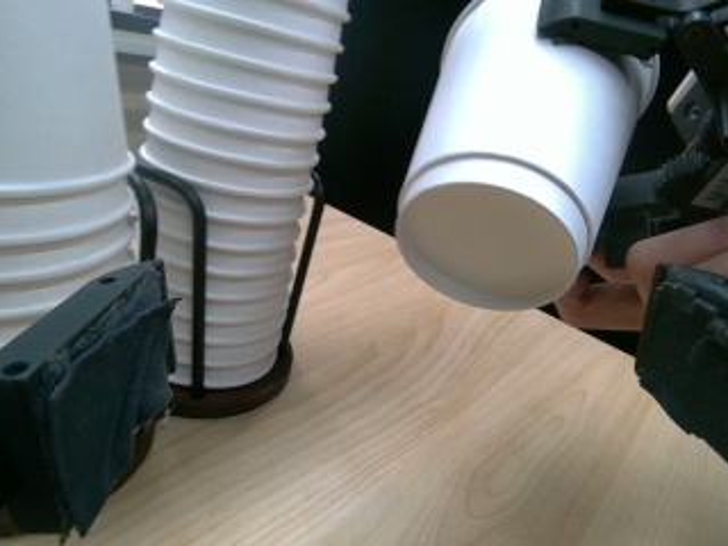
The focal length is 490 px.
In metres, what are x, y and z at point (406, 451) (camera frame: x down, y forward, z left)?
(0.101, 0.279, -0.024)

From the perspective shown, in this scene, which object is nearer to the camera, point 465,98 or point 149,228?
point 465,98

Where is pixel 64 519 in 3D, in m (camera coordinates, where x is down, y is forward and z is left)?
(0.033, 0.065, 0.040)

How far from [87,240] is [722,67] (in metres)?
0.21

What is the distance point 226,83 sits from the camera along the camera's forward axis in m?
0.20

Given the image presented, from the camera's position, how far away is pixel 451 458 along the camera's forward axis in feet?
0.93

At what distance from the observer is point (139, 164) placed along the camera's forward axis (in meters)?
0.22

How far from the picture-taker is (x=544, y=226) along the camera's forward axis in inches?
5.46

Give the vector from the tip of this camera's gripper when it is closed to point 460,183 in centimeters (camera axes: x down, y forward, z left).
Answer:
(-3.2, 2.6, -1.9)

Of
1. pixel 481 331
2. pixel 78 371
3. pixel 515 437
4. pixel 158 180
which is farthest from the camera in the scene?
pixel 481 331

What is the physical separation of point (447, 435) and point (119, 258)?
210 mm

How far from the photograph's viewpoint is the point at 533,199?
0.14 metres

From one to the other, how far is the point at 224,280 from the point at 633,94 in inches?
7.42

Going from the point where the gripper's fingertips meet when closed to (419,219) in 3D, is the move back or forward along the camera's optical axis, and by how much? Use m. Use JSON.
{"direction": "forward", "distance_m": 0.038}

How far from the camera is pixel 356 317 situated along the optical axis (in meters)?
0.40

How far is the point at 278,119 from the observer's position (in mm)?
217

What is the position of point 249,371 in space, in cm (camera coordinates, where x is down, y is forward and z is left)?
(5.6, 27.8, 6.5)

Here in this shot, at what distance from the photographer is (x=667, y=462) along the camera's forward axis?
0.32m

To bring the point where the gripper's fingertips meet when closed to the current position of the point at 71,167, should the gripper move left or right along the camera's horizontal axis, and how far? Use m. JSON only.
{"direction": "left", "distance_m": 0.100}

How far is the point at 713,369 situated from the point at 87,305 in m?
0.10

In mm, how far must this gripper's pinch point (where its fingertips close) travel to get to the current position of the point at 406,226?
47

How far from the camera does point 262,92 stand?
210mm

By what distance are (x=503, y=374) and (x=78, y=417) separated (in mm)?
345

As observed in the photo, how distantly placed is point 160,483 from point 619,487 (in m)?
0.25

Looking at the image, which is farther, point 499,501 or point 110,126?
point 499,501

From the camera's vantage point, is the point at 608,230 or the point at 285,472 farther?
the point at 285,472

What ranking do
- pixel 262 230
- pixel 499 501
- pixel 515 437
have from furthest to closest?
1. pixel 515 437
2. pixel 499 501
3. pixel 262 230
